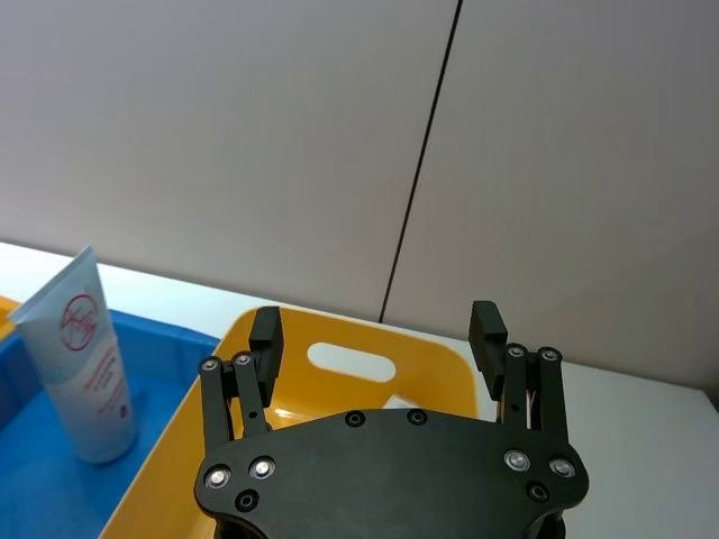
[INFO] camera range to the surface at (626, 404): 512 millimeters
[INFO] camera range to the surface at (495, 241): 489 millimeters
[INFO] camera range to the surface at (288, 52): 396 millimeters
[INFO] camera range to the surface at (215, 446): 125 millimeters
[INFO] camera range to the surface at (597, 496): 407 millimeters
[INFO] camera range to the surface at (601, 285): 503 millimeters
